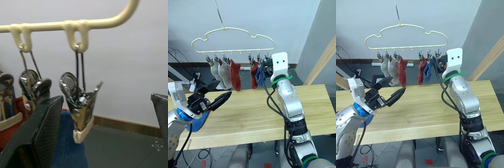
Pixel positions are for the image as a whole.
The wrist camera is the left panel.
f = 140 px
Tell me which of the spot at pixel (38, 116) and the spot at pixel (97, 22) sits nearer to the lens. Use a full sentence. Out of the spot at pixel (38, 116) and the spot at pixel (97, 22), closest to the camera is the spot at pixel (38, 116).
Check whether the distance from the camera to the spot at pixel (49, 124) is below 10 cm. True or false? true
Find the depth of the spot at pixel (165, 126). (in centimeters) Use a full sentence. In this image, the depth of the spot at pixel (165, 126) is roughly 8.3 cm.
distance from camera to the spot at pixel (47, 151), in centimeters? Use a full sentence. The distance from the camera to the spot at pixel (47, 151) is 7.3 cm.
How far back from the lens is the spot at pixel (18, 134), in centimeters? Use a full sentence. The distance between the lens and the spot at pixel (18, 134) is 6.6 cm.
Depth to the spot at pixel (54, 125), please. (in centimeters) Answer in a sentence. The distance from the camera to the spot at pixel (54, 125) comes out to 8.5 cm.
